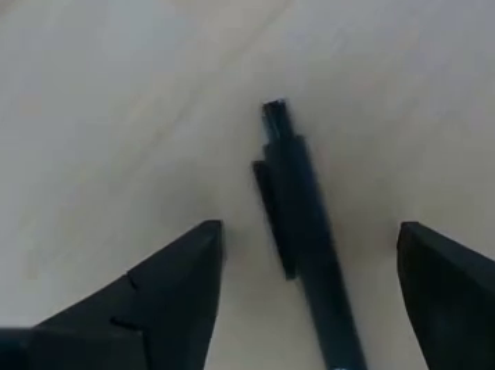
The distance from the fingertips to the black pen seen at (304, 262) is 0.004 meters.
